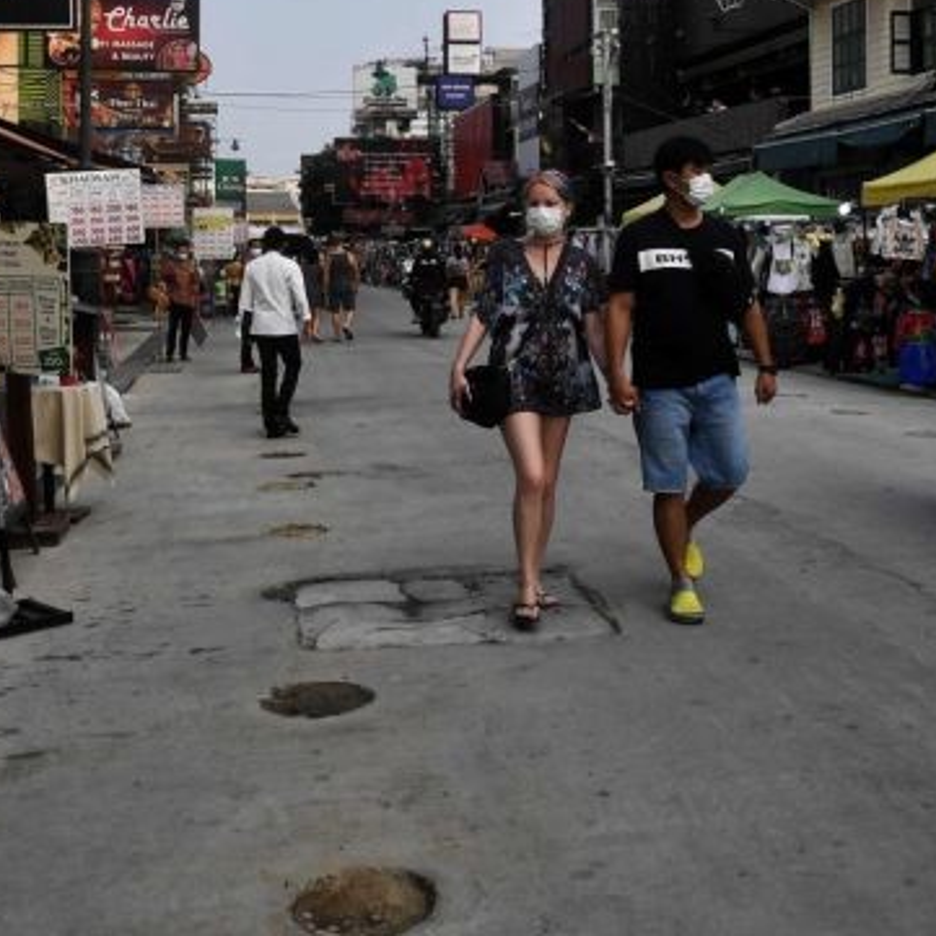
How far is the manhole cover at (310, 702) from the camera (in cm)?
525.0
